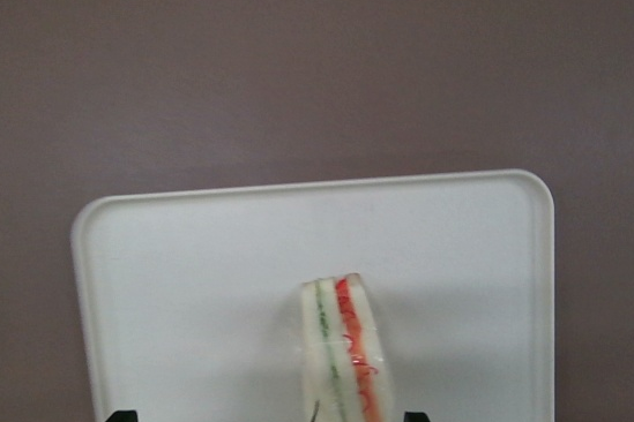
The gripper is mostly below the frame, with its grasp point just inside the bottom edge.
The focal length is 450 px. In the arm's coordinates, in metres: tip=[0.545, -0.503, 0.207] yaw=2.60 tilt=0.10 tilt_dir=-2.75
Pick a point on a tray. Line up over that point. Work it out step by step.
Tray: pixel (191, 277)
Going straight down, the gripper lands at: (277, 317)
Error right in the picture ≈ -0.068 m
Error up in the picture ≈ 0.034 m
Picture right, in the arm's axes = (cos(yaw), sin(yaw)) = (cos(2.60), sin(2.60)) = (-0.857, 0.516)
Picture up, in the arm's axes = (-sin(yaw), cos(yaw)) = (-0.516, -0.857)
Move = error right * picture right + error up * picture up = -0.068 * (-0.857, 0.516) + 0.034 * (-0.516, -0.857) = (0.041, -0.064) m
New position = tip + move = (0.545, -0.503) + (0.041, -0.064) = (0.586, -0.567) m
Distance to move = sqrt(0.041^2 + (-0.064)^2) = 0.076 m
Lined up already (within 0.02 m)? 0.076 >= 0.02, so no
